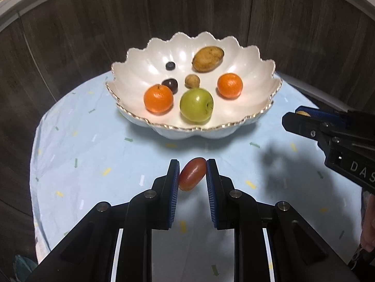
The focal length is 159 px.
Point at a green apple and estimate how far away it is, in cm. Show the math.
Pixel: (196, 108)
Edge pixels: (192, 123), (200, 88)
Size in pixels = √((200 − 192)² + (123 − 88)²) = 36 px
Real size ≈ 5.0 cm
Depth = focal length × real size ÷ size in pixels = 159 × 5.0 ÷ 36 = 22.1 cm
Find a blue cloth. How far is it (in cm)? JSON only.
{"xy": [90, 154], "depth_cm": 20.6}
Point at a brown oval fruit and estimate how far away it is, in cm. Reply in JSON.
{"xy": [208, 59], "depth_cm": 30.4}
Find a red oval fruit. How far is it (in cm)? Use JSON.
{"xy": [191, 177], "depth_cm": 11.6}
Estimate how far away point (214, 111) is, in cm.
25.2
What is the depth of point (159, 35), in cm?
55.4
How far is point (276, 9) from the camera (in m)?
0.299
